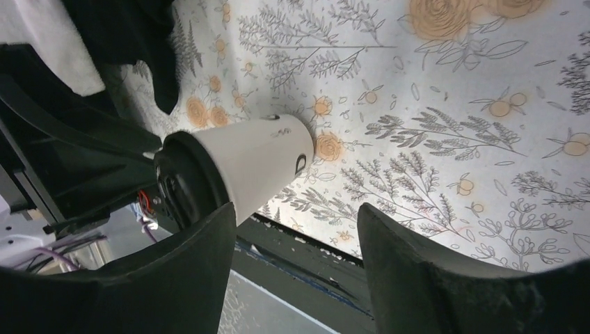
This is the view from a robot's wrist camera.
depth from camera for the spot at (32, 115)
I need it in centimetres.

17.7 centimetres

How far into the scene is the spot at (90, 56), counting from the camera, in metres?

0.404 metres

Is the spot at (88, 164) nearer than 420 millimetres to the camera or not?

yes

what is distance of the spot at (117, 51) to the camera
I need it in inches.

15.2 inches

